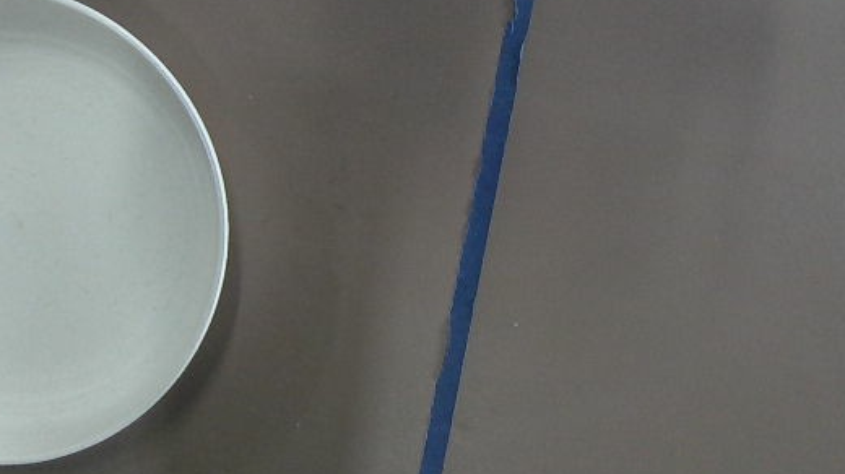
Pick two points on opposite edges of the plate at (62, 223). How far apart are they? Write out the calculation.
Actual size ≈ 18.7 cm
Edges: (89, 8), (89, 447)
Apparent size = 447 − 8 = 439 px
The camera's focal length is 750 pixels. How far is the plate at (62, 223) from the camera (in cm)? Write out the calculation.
Distance from the camera = focal length × actual size ÷ apparent size = 750 × 18.7 ÷ 439 = 31.9 cm
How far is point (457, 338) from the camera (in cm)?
33.1
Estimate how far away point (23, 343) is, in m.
0.333
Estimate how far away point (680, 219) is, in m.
0.325
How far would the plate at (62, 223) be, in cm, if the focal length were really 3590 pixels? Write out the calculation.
Distance from the camera = focal length × actual size ÷ apparent size = 3590 × 18.7 ÷ 439 = 152.9 cm
